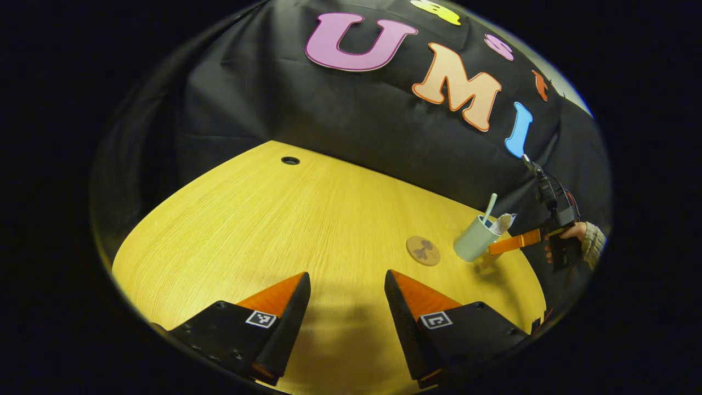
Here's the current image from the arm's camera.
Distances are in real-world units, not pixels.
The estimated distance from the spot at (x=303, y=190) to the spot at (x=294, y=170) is 9.1 cm.
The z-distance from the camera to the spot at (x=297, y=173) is 40.7 cm.
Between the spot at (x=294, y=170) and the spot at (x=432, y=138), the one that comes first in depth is the spot at (x=294, y=170).
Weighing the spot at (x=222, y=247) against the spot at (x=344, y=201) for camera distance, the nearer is the spot at (x=222, y=247).
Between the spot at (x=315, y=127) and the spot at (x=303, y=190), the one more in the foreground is the spot at (x=303, y=190).
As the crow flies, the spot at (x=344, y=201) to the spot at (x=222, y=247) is 25.7 cm.
